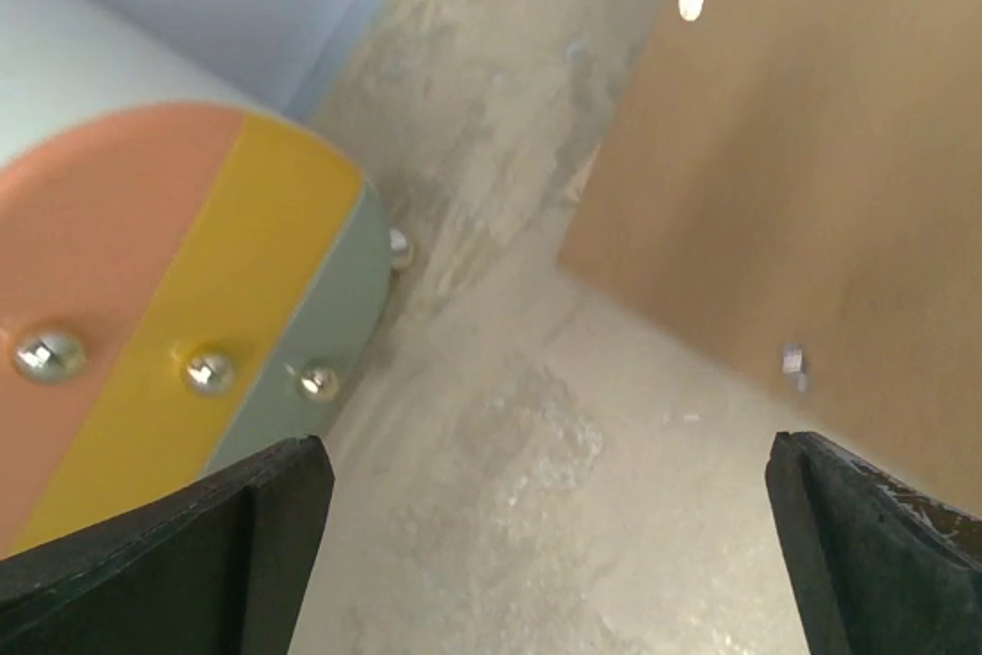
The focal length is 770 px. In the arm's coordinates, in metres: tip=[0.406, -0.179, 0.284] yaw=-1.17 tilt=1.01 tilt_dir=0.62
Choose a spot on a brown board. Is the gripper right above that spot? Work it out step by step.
Brown board: at (966, 172)
Spot straight below the gripper: (742, 441)
Offset right in the image ≈ 0.095 m
Offset up in the image ≈ 0.090 m
Image right, in the arm's axes = (cos(yaw), sin(yaw)) = (cos(-1.17), sin(-1.17)) = (0.390, -0.921)
Image up, in the arm's axes = (-sin(yaw), cos(yaw)) = (0.921, 0.390)
Move = offset right × image right + offset up × image up = 0.095 × (0.390, -0.921) + 0.090 × (0.921, 0.390) = (0.120, -0.052) m
Target = tip + move = (0.406, -0.179) + (0.120, -0.052) = (0.526, -0.231) m
Distance to move = √(0.120² + (-0.052)²) = 0.131 m
Lined up (within 0.02 m)? 0.131 ≥ 0.02, so no
